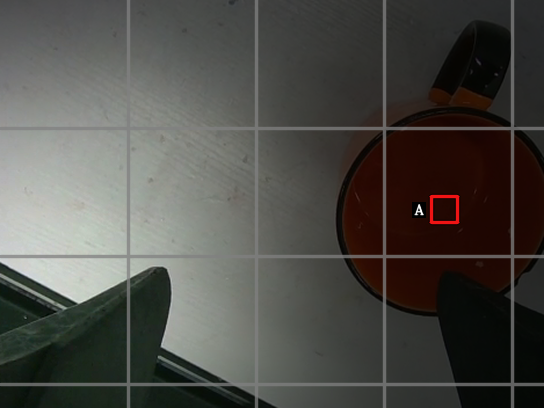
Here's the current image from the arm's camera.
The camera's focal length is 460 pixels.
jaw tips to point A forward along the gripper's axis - 9 cm.
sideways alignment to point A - 8 cm to the right.
